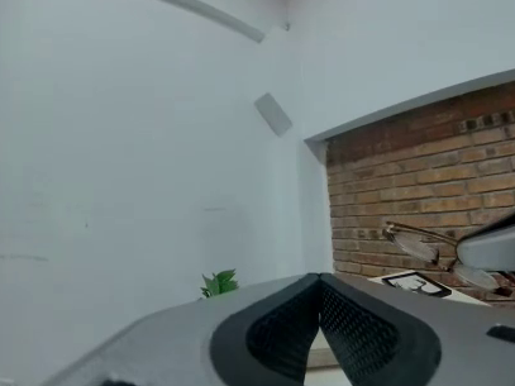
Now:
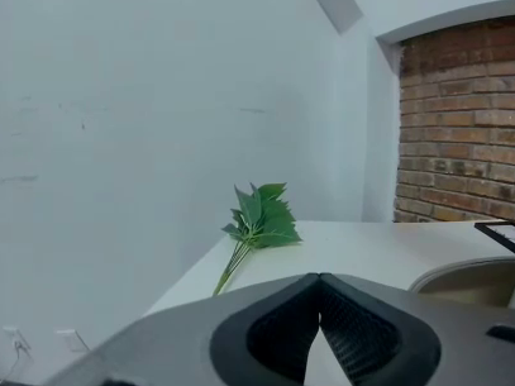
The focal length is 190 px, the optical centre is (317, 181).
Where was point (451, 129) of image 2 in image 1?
[364, 206]
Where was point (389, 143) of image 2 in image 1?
[321, 220]
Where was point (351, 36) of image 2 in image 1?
[284, 139]
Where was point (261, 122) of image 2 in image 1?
[218, 218]
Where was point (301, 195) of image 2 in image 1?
[251, 274]
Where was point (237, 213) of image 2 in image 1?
[205, 290]
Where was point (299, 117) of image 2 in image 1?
[247, 210]
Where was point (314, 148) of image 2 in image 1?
[261, 232]
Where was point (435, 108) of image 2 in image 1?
[352, 190]
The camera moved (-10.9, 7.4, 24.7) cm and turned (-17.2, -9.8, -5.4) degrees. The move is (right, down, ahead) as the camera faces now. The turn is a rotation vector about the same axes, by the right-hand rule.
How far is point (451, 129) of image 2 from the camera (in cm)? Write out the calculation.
In image 1: (364, 206)
Lens distortion: too large to triangulate
Depth by eye ≈ 60.7 cm
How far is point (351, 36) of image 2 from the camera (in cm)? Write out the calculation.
In image 1: (284, 139)
Lens distortion: too large to triangulate
Depth by eye ≈ 67.1 cm
